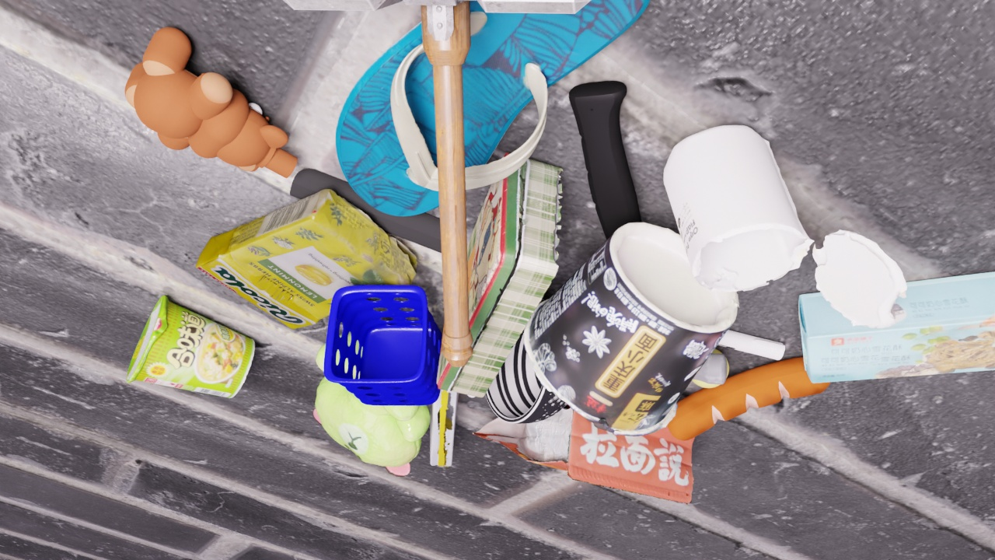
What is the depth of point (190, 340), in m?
0.73
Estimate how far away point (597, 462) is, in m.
0.77
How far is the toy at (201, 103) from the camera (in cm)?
53.9
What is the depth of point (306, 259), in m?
0.63
